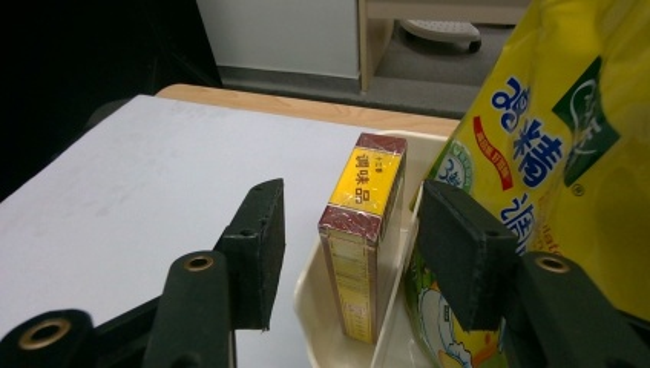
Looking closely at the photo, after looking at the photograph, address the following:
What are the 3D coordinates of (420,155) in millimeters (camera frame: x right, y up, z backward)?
(62, 18, -212)

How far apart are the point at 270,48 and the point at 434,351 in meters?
1.474

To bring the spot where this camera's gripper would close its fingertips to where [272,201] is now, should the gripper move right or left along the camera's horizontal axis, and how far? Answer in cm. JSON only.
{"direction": "left", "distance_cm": 2.3}

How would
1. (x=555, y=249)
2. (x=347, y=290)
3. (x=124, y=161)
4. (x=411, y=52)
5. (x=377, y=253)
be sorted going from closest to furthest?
(x=555, y=249)
(x=377, y=253)
(x=347, y=290)
(x=124, y=161)
(x=411, y=52)

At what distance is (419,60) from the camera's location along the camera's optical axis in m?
1.605

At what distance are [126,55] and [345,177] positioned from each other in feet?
4.903

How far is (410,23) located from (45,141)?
162.8 cm

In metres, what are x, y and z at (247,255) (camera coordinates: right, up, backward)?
(-0.017, -0.016, -0.072)

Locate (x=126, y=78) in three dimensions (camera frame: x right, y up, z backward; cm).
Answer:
(-82.9, 43.9, -138.9)

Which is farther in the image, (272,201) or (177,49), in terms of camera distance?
(177,49)

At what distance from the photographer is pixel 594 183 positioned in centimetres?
7.9

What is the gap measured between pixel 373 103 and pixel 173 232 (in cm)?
123.4

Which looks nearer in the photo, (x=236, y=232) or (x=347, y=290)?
(x=236, y=232)

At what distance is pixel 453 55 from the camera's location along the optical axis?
1.606m

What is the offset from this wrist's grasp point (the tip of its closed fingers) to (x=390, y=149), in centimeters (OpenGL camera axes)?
(2.1, 2.2, -3.9)

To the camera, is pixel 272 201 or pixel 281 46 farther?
pixel 281 46

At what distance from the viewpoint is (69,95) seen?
1.224m

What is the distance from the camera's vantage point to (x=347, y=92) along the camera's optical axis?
1.477 m

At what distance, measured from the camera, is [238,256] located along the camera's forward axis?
7.2 centimetres

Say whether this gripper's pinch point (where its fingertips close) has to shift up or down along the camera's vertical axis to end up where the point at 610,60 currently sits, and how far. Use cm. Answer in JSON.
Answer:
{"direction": "up", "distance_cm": 3.6}

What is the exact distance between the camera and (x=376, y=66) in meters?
1.564

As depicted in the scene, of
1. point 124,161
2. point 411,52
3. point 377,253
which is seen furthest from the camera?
point 411,52

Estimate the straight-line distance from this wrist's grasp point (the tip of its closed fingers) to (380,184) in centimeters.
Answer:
2.9

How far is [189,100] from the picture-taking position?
0.463 m

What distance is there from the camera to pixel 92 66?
4.133 ft

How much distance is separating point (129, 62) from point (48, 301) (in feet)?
4.396
